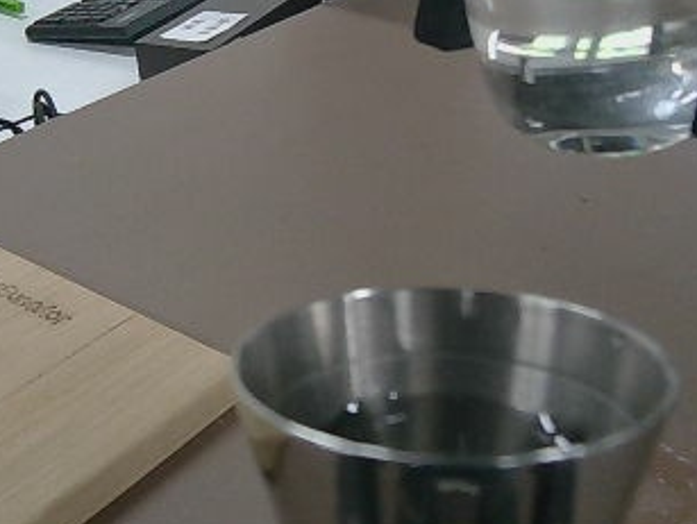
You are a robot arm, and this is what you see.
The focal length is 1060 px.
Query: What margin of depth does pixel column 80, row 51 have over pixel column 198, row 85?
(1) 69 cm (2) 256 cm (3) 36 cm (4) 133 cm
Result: (3)
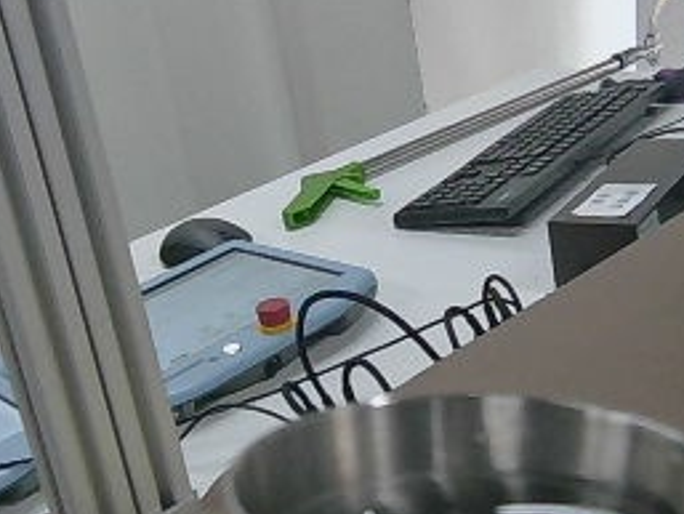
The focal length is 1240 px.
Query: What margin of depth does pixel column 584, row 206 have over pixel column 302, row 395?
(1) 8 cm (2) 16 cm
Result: (2)
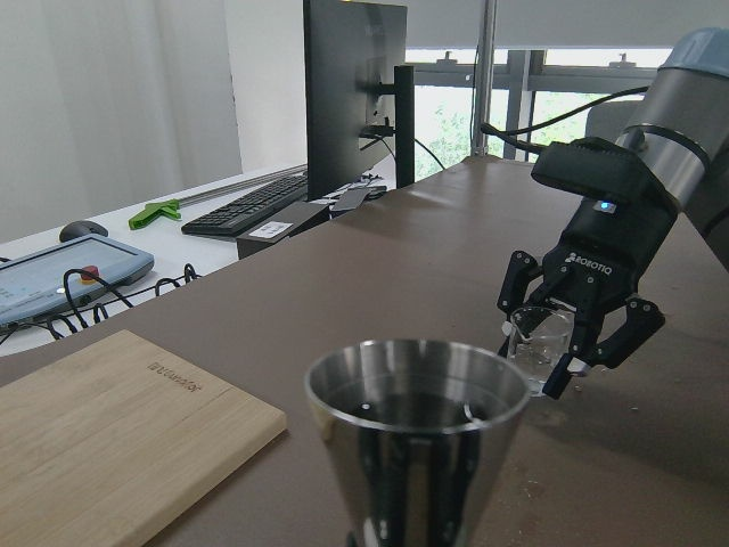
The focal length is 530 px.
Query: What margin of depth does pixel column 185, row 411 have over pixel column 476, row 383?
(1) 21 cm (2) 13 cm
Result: (1)
